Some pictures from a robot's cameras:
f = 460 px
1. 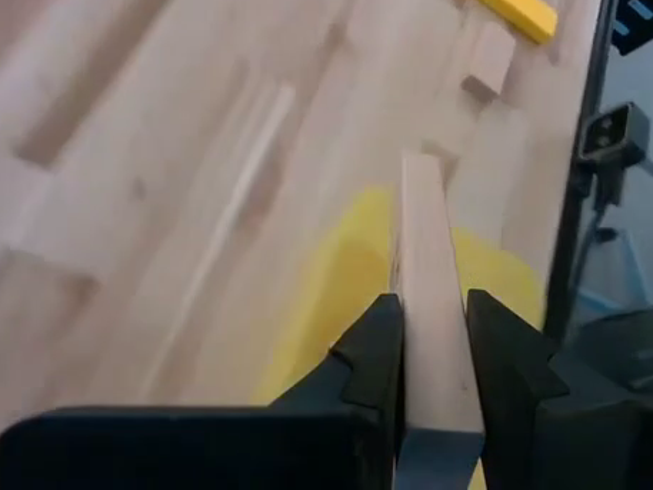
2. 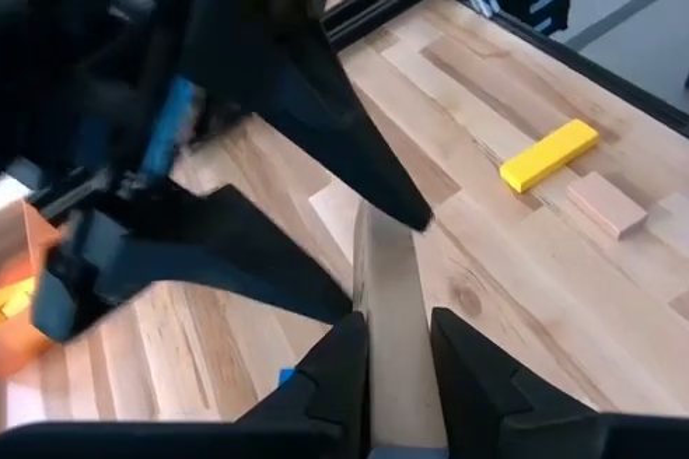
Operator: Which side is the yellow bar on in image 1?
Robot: Right
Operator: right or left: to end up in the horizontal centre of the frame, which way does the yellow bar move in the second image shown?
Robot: Left
